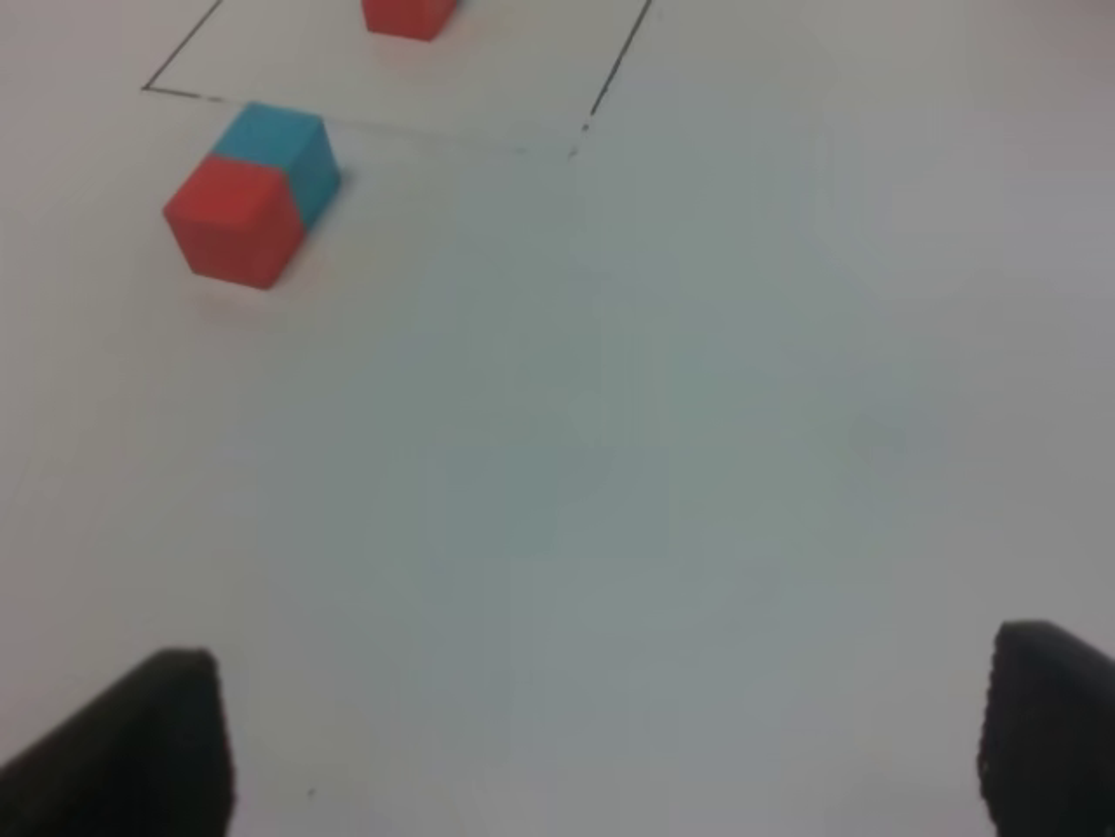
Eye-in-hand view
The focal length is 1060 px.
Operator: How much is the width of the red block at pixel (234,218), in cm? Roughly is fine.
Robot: 6
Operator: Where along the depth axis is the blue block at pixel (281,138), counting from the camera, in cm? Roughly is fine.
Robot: 51
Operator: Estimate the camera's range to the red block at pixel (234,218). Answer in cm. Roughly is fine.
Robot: 47
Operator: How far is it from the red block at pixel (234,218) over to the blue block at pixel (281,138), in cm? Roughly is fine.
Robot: 6
